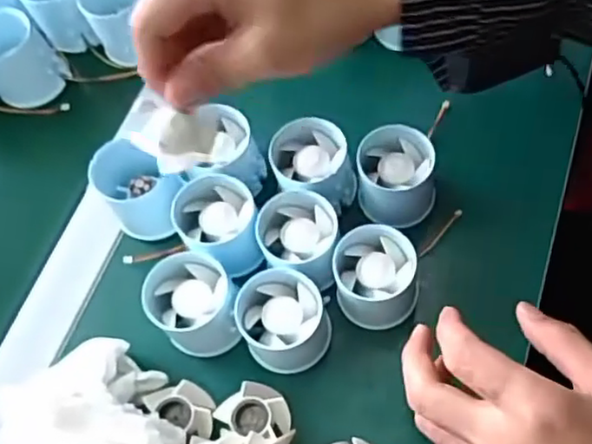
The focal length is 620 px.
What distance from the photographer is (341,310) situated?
41.3 centimetres

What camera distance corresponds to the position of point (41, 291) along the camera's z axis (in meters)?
0.477

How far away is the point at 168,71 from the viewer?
34.9cm

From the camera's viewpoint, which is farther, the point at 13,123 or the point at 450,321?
the point at 13,123

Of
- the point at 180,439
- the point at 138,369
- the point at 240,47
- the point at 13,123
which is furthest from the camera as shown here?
the point at 13,123

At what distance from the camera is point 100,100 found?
579 millimetres

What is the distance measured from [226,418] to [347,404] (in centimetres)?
7.5

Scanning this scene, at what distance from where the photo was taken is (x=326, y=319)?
41.0 cm

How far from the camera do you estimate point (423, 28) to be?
34.1cm

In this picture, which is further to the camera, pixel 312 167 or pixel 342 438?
pixel 312 167

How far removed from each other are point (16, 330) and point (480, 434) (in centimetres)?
33.2

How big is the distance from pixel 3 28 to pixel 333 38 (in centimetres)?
31.2

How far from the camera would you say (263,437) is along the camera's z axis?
1.203ft

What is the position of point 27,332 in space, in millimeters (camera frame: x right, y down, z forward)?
(-183, 78, 461)

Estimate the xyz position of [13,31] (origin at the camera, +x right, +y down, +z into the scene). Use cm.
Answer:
(-21.1, -14.3, 53.0)

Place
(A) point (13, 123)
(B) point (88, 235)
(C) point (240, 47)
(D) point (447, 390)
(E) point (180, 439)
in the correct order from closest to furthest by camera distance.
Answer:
(D) point (447, 390) → (C) point (240, 47) → (E) point (180, 439) → (B) point (88, 235) → (A) point (13, 123)

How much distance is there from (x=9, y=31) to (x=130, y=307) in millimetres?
245

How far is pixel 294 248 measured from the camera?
405mm

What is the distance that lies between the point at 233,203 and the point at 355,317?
0.112 meters

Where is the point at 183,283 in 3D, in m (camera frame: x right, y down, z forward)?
(-0.069, 0.039, 0.405)

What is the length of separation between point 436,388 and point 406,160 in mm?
176

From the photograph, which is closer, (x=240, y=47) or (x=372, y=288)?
(x=240, y=47)

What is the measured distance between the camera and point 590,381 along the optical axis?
28.0 cm
